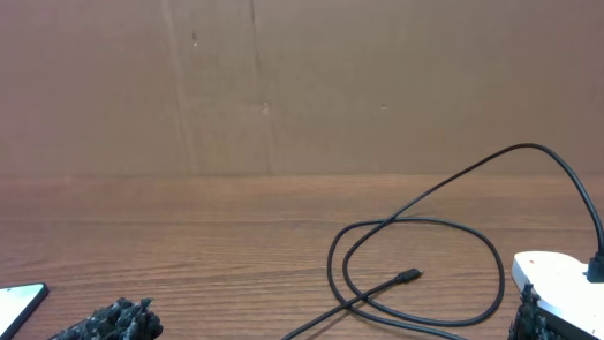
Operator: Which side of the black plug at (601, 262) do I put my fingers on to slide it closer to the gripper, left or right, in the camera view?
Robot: right
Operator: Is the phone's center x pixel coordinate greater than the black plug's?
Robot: no
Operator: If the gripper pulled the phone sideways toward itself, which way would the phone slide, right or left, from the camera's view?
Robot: right
